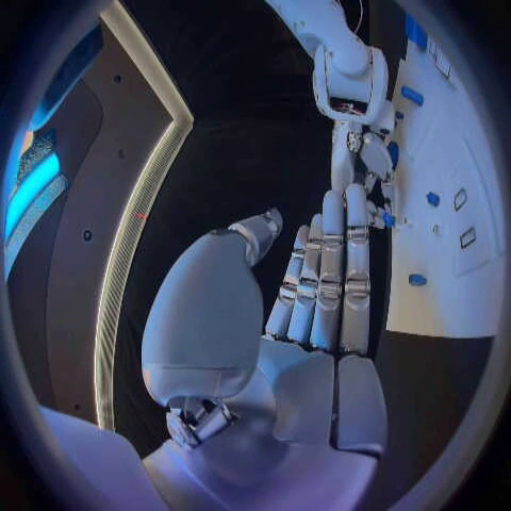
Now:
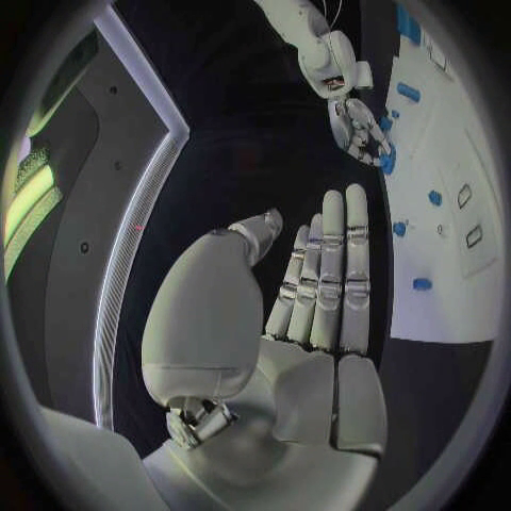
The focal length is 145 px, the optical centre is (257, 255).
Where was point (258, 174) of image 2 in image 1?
[261, 166]
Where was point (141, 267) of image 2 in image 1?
[143, 255]
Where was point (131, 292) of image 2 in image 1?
[133, 279]
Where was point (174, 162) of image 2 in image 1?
[177, 151]
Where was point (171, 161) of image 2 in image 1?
[175, 150]
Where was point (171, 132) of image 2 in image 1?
[175, 121]
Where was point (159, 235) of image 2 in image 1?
[161, 224]
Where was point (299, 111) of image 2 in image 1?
[304, 105]
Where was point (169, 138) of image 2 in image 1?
[173, 127]
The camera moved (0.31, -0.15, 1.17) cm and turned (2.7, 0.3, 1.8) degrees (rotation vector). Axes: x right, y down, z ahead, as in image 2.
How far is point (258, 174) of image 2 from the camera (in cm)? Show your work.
Match in image 1: (261, 166)
Lens distortion: too large to triangulate
Depth by eye ≈ 72.3 cm
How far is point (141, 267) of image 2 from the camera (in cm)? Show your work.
Match in image 1: (143, 255)
Lens distortion: too large to triangulate
Depth by eye ≈ 80.3 cm
